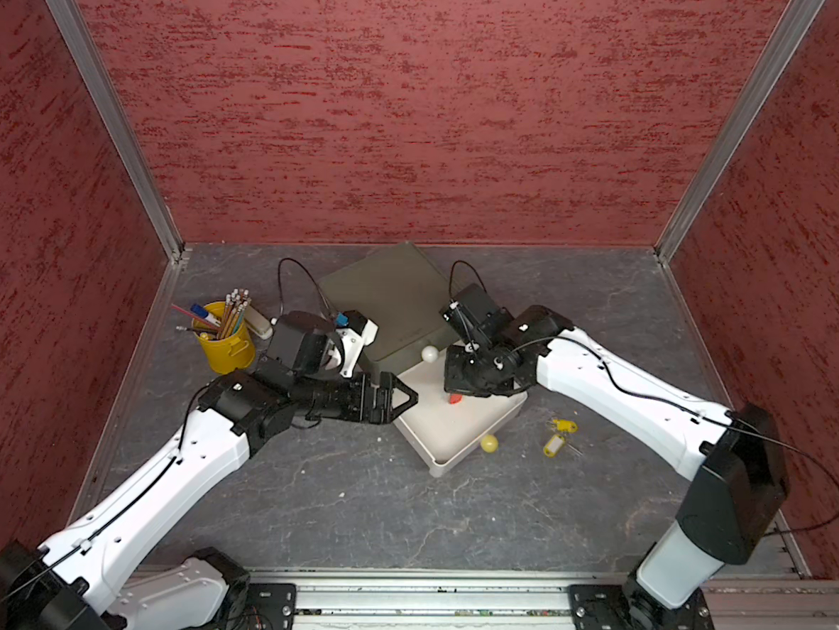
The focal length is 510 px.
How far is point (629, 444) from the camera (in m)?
0.92
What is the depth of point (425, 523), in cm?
84.0
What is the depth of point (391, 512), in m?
0.85
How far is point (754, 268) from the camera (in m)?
0.98
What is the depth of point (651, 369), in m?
1.03
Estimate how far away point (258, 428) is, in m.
0.54
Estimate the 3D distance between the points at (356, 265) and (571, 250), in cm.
59.0
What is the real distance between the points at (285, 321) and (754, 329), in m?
0.89
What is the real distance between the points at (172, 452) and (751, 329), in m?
1.02
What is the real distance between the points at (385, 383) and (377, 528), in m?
0.32
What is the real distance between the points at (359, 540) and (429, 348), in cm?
32.8
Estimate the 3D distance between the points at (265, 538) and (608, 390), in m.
0.60
